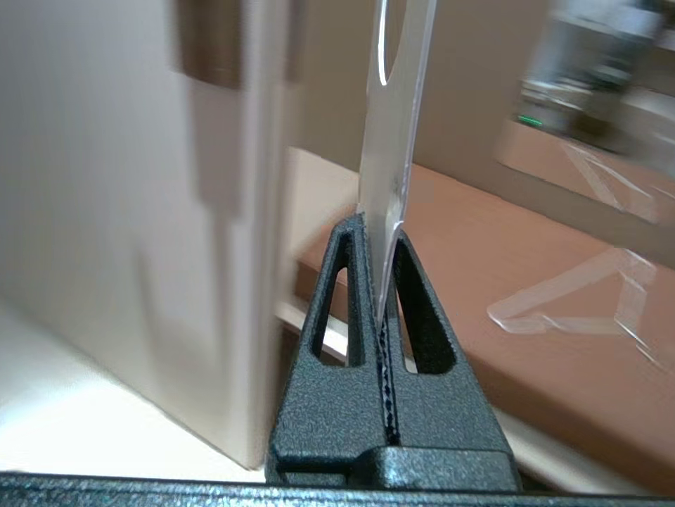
[request] Tell me the distance from the viewpoint to pixel [119, 423]. A rough figure will do.
[reply] about 40 inches
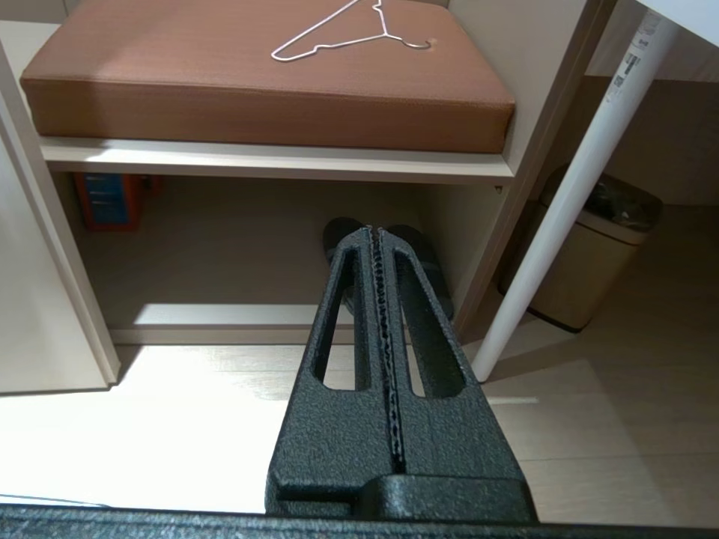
[request] Tell me the distance from the viewpoint to pixel [207, 358]. A rough figure will do.
[reply] about 36 inches
